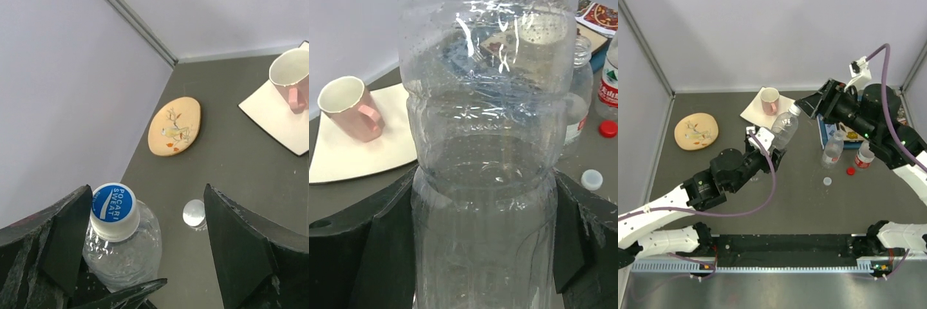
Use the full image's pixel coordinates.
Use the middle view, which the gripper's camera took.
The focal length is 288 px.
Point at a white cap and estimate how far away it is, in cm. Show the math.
Position in the image: (591, 179)
Opposite edges: (580, 180), (602, 180)
Size in the image = 602 − 580 = 22 px
Physical size ≈ 3.4 cm
Distance = focal length × physical size / size in the image = 288 × 3.4 / 22 = 44.5 cm
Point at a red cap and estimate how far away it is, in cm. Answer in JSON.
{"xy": [608, 129], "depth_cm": 50.7}
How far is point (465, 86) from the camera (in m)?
0.106
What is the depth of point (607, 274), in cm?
6.4
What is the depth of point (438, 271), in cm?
11.0
